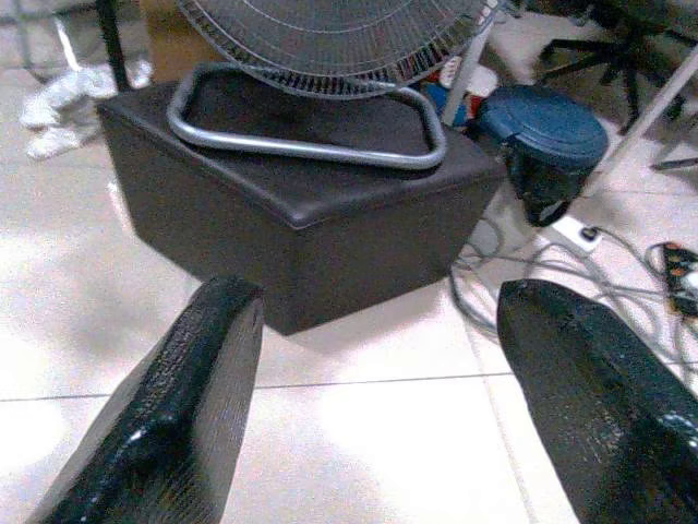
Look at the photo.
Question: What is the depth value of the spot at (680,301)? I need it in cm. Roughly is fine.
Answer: That's 104 cm.

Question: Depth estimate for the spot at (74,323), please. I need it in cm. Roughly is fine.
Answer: Maybe 76 cm.

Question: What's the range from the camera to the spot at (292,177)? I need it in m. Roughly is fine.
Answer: The depth is 0.61 m.

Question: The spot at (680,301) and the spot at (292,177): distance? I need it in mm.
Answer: Roughly 987 mm.

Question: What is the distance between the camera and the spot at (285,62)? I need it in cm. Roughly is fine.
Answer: Its depth is about 58 cm.

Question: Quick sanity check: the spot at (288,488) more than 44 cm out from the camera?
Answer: yes

